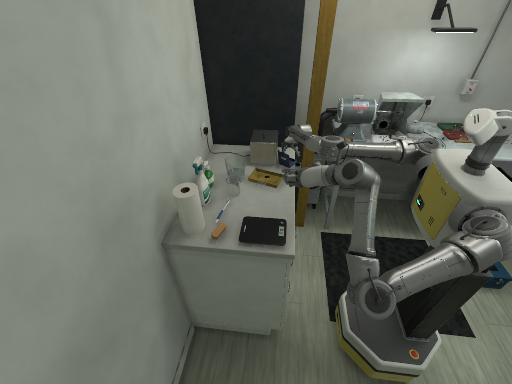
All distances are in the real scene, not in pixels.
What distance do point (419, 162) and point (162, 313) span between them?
4.478ft

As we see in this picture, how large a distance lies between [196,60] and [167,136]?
60.2 cm

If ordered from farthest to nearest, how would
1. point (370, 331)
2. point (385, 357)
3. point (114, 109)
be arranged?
1. point (370, 331)
2. point (385, 357)
3. point (114, 109)

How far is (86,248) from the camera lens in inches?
28.59

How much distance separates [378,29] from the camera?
1.843 metres

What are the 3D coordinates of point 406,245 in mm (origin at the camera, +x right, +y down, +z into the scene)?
(1359, 483, 2264)

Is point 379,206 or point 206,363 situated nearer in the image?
point 206,363

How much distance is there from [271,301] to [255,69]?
1.389 meters

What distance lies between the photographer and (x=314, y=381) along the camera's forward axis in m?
1.492

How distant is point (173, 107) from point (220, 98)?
55.0 cm

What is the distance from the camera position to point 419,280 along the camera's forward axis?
0.676 m

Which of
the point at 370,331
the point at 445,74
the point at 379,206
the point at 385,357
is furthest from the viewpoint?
the point at 379,206

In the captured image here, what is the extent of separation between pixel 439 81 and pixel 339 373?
2.258 metres

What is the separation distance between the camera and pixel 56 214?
2.041 feet

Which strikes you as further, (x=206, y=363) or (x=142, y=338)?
(x=206, y=363)

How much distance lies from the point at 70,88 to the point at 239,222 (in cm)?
85.1

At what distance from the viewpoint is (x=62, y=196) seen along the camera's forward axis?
0.636m

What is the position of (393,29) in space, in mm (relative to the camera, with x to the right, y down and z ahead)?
(1005, -1187, 1832)

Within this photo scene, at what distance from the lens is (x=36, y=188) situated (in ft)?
1.861

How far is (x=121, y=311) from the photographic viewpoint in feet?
2.991

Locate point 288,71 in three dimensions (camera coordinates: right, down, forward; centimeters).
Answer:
(20.0, -74.2, 154.4)

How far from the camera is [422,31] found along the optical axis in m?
1.819
